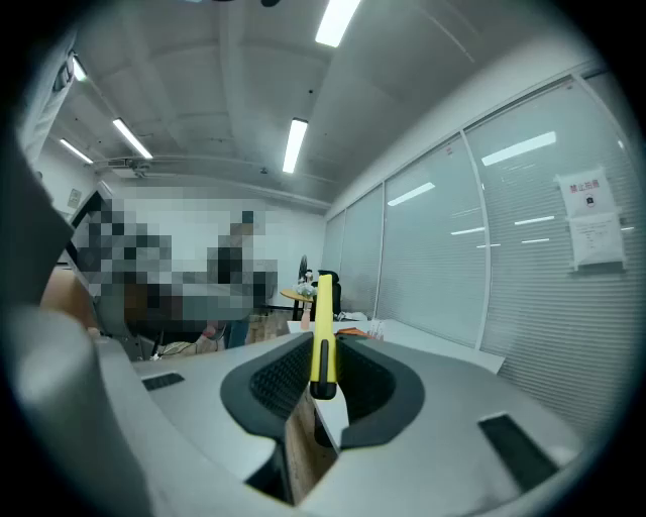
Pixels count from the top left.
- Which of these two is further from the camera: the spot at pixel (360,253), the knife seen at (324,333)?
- The spot at pixel (360,253).
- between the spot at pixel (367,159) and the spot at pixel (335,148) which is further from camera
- The spot at pixel (335,148).
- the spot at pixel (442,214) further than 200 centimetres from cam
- No.
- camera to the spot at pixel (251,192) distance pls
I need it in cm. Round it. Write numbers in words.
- Three hundred twenty-nine centimetres.
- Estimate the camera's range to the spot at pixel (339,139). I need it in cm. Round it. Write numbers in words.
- Two hundred fifty-two centimetres.
